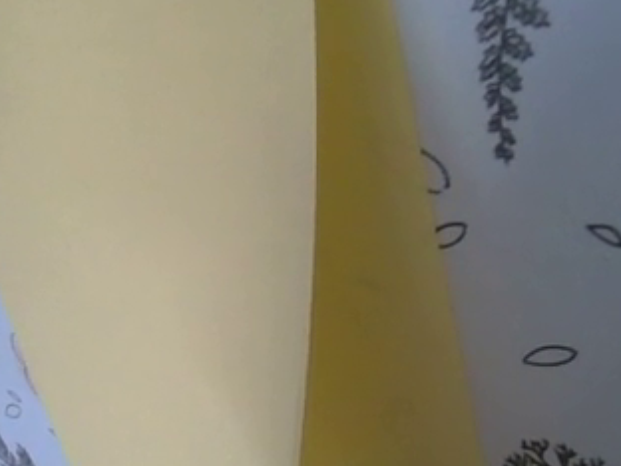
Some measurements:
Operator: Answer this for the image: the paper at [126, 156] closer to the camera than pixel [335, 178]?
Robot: no
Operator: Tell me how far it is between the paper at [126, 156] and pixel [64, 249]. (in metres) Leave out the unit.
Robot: 0.03
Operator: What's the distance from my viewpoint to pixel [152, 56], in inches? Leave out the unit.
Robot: 4
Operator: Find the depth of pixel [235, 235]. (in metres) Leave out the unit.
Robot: 0.10
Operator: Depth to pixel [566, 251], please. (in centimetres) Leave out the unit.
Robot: 7
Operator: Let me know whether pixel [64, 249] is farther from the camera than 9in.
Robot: no
